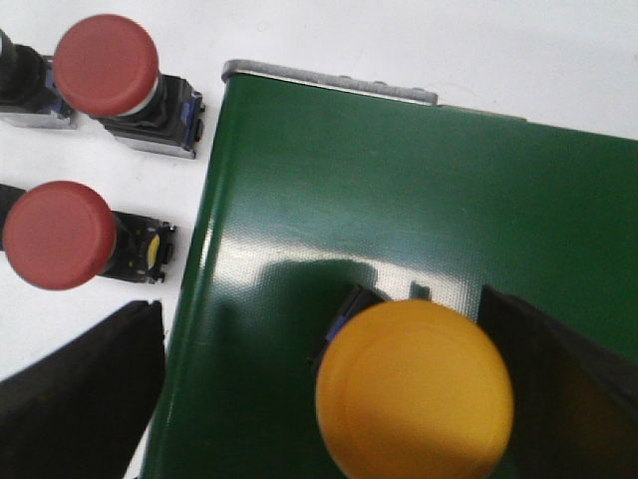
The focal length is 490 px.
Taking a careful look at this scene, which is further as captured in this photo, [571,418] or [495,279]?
[495,279]

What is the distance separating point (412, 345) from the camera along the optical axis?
94 mm

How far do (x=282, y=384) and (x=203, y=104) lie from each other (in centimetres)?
15.0

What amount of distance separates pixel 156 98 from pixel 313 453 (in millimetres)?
144

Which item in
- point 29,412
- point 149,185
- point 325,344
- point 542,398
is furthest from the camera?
point 149,185

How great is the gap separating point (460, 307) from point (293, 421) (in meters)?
0.069

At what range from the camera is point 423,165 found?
0.577ft

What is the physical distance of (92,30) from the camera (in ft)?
0.586

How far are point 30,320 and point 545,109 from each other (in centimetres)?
27.7

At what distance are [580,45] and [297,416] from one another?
228 millimetres

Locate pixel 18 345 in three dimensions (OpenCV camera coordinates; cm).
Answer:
(-14.7, 6.2, 24.0)

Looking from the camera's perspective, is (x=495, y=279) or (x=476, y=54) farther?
(x=476, y=54)

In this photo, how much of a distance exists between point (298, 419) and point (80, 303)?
0.446 feet

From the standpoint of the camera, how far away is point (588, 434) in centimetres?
7.5

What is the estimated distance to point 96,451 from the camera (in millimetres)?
83

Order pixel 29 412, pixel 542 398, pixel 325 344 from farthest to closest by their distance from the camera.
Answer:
pixel 325 344 > pixel 542 398 > pixel 29 412

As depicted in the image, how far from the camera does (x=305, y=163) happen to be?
0.177m

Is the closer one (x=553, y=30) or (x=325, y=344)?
(x=325, y=344)

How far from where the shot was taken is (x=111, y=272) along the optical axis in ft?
0.673

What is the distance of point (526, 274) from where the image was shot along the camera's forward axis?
0.170 meters

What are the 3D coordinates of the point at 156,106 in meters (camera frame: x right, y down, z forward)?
(-0.066, -0.045, 0.198)

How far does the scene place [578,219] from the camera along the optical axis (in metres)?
0.172

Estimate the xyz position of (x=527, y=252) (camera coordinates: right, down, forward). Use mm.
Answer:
(72, 12, 171)
